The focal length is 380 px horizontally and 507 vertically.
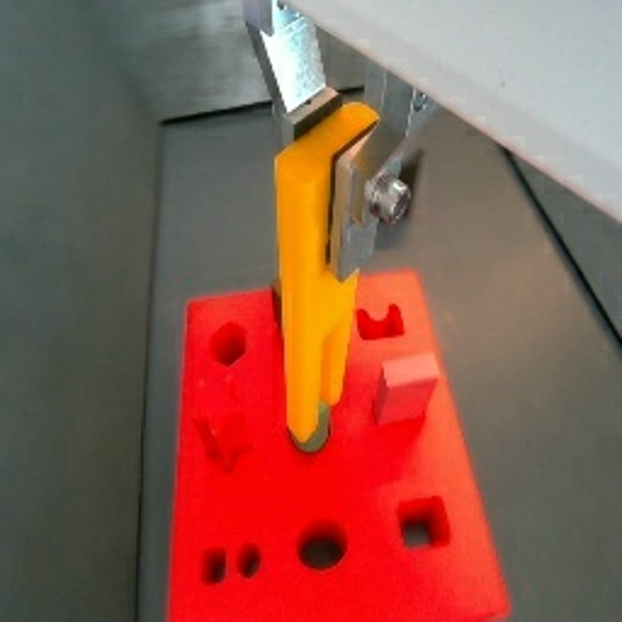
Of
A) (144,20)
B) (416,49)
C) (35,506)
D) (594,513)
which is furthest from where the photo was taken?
(144,20)

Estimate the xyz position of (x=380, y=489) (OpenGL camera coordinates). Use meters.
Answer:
(0.058, -0.101, -0.289)

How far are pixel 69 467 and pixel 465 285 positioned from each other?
1.359ft

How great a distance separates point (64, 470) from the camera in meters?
0.295

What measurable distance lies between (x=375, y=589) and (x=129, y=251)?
0.360 m

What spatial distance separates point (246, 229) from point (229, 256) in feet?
0.125

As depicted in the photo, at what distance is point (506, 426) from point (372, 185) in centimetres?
32.4

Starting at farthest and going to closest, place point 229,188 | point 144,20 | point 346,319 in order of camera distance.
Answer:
point 144,20 > point 229,188 > point 346,319

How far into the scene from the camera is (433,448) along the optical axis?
0.302m

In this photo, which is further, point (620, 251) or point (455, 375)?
point (620, 251)

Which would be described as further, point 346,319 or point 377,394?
point 377,394

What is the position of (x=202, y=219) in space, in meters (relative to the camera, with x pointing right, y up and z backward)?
(-0.131, 0.091, -0.495)

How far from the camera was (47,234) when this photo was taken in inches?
14.25

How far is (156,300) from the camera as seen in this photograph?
43.7 centimetres

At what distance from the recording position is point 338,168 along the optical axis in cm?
11.7

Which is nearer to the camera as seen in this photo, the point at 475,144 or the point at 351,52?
the point at 475,144

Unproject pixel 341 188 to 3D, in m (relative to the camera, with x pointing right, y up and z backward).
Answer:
(0.012, 0.029, -0.118)

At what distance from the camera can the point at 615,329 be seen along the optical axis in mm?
405

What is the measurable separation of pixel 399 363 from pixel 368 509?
8.5 centimetres

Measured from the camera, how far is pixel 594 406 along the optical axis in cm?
36.8

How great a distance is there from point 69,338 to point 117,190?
0.571 feet

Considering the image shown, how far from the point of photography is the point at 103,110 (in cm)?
49.0

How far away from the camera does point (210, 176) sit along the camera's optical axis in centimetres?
53.5
